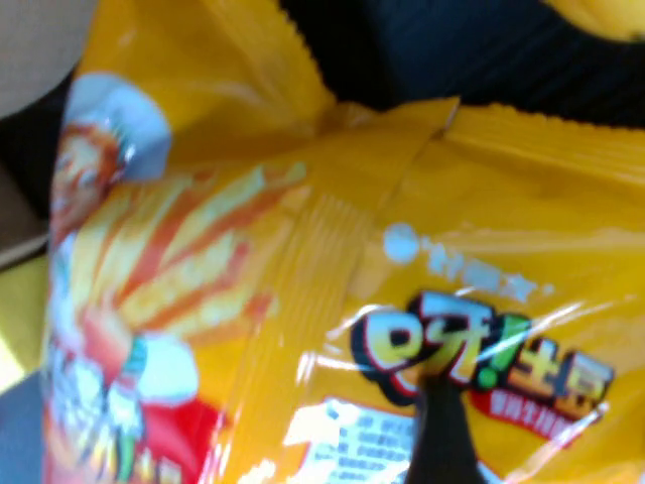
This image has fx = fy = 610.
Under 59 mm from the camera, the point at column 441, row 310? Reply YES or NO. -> NO
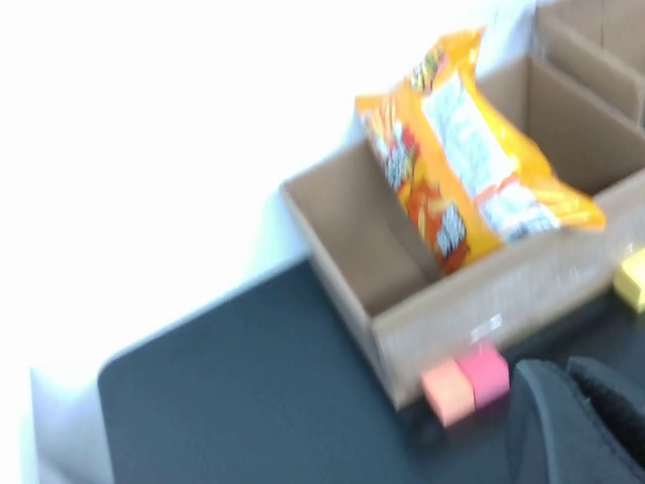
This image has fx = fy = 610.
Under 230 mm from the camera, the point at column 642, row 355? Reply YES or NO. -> NO
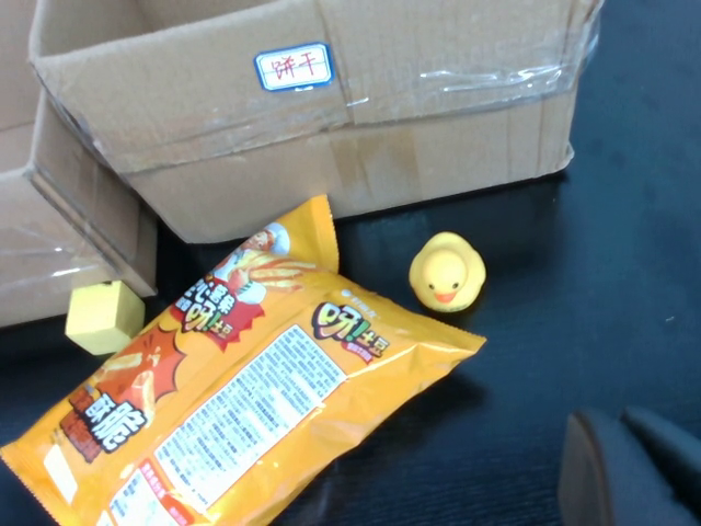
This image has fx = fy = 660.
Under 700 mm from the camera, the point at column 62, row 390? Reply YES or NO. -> YES
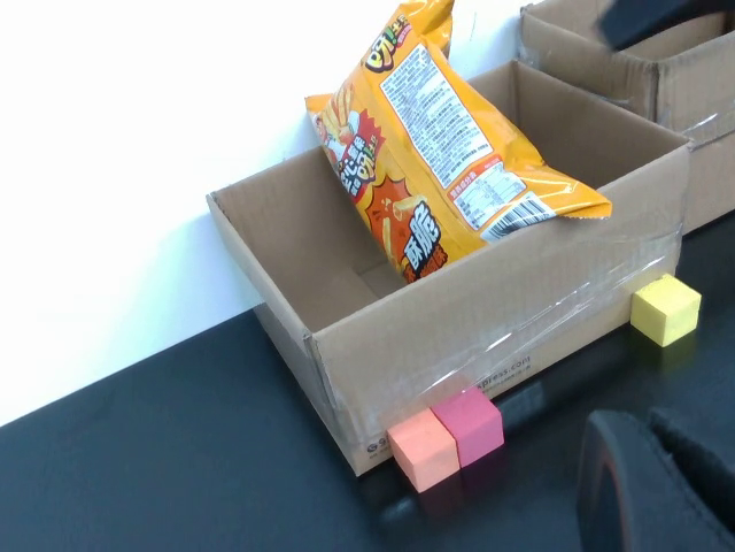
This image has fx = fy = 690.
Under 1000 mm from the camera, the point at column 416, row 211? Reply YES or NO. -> YES
